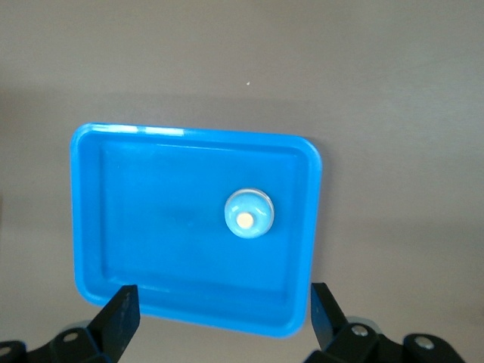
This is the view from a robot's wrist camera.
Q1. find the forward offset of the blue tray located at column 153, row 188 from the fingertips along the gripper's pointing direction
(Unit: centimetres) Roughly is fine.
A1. 25 cm

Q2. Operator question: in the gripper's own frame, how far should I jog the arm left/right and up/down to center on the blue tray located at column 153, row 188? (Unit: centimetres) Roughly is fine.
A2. 11 cm left; 2 cm up

